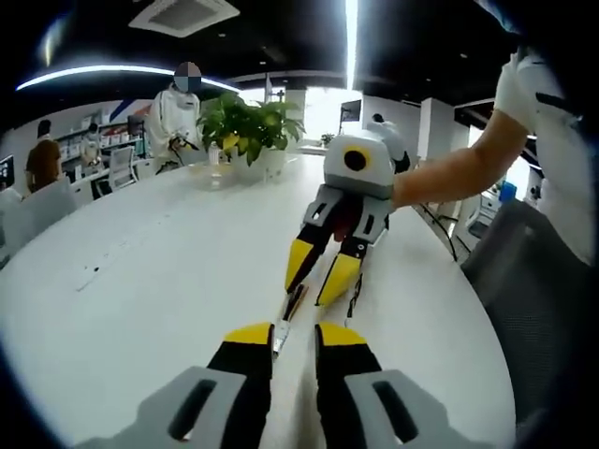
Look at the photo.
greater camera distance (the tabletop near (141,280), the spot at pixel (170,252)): the spot at pixel (170,252)
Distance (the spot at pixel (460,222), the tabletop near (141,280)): 3.459 meters
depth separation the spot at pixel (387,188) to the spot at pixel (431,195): 0.068 meters
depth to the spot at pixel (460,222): 2.278 meters
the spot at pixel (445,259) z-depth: 0.289 meters
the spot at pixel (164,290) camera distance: 0.191 meters
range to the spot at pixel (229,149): 0.552 meters
